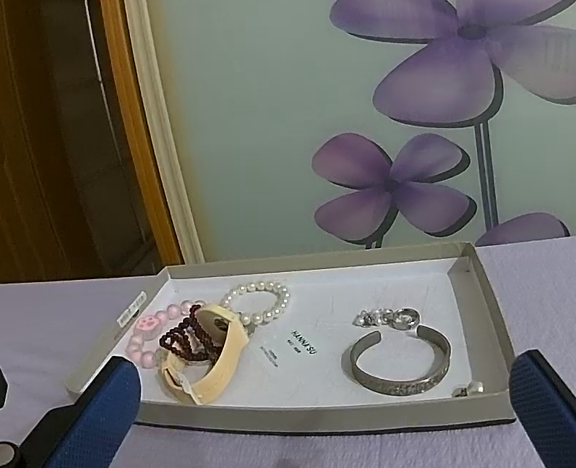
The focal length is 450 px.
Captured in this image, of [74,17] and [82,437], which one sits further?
[74,17]

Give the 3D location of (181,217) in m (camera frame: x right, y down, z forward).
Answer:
(-0.200, -0.031, 0.819)

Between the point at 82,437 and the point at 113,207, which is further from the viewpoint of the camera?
the point at 113,207

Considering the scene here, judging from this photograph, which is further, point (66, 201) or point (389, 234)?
point (66, 201)

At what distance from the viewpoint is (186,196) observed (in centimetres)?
80.6

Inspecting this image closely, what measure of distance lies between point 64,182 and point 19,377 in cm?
173.8

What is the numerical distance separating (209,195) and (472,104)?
0.49 metres

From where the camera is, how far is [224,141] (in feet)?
2.50

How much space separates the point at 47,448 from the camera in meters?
0.07

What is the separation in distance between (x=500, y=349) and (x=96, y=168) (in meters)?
2.25

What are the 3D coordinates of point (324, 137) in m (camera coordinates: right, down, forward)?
(0.059, -0.160, 0.729)

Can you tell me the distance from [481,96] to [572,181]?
0.760 feet

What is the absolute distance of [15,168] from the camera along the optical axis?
1.51m

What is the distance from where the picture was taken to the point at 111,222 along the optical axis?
2.27 m

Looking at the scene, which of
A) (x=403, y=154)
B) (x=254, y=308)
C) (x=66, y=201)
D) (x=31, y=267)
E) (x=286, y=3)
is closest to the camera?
(x=254, y=308)

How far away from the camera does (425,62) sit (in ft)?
2.12

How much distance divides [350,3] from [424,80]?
17.2 centimetres

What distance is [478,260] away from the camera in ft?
1.10

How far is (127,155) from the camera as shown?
2528 millimetres

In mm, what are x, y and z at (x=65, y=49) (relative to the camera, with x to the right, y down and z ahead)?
(-1138, -912, 1908)

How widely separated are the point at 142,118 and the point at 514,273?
0.66 meters

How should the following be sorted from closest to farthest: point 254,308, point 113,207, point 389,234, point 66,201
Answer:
point 254,308 → point 389,234 → point 66,201 → point 113,207

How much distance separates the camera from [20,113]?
5.079ft
